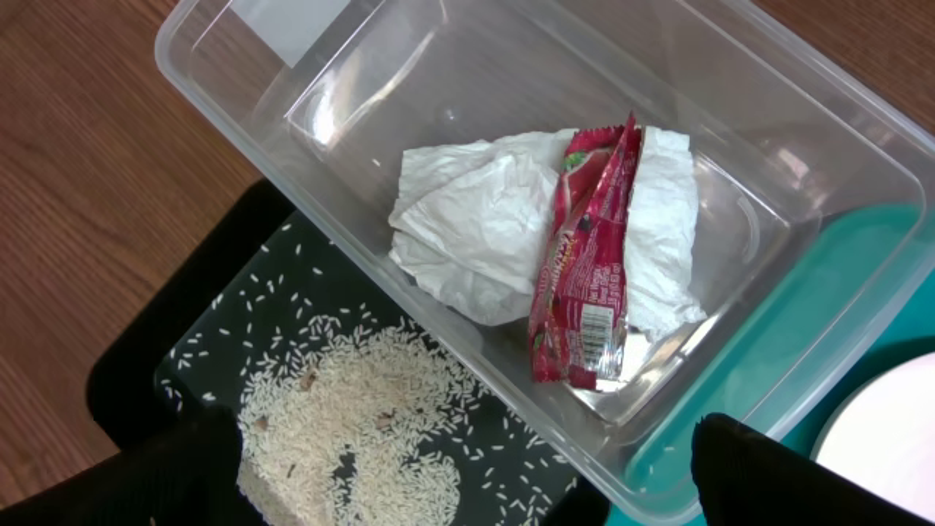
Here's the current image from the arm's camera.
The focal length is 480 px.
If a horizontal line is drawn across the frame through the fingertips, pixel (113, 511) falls below it.
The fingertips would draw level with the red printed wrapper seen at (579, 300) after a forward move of 13.7cm.
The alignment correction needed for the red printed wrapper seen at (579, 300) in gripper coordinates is 5.6cm right and 4.9cm down.
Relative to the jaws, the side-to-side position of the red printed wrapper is 5.6cm right.
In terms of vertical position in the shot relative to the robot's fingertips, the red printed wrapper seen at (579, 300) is further up.
